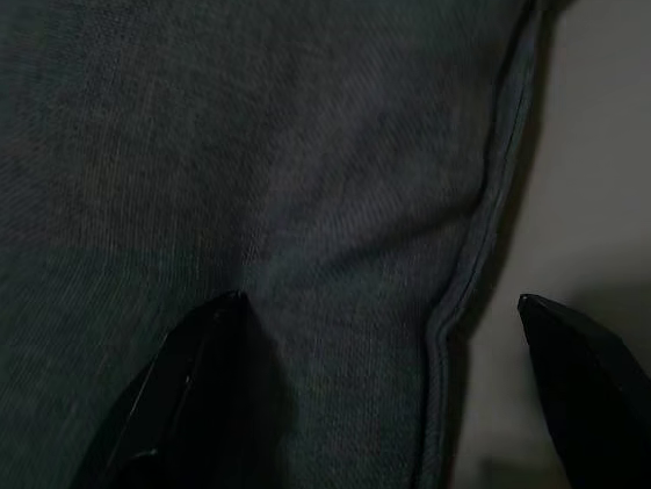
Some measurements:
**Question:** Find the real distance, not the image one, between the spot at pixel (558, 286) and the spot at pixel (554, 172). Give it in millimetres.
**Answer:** 26 millimetres

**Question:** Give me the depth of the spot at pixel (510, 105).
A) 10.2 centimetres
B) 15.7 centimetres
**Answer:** A)

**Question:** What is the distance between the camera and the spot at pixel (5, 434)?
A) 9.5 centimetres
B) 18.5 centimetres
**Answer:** A)

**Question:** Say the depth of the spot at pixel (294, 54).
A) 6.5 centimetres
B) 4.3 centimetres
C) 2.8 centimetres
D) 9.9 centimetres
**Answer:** D)

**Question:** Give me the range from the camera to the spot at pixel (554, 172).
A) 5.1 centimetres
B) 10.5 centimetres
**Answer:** B)

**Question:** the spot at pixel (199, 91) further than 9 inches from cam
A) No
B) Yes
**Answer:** A)

